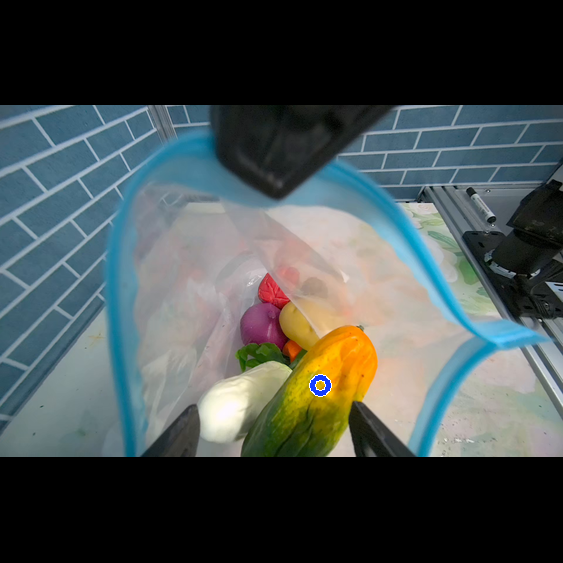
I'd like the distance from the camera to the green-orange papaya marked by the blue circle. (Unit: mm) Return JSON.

{"estimate_mm": 90}

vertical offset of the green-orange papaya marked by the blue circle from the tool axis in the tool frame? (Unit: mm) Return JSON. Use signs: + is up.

{"up_mm": 14}

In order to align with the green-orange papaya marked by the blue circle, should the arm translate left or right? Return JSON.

{"estimate": "right"}

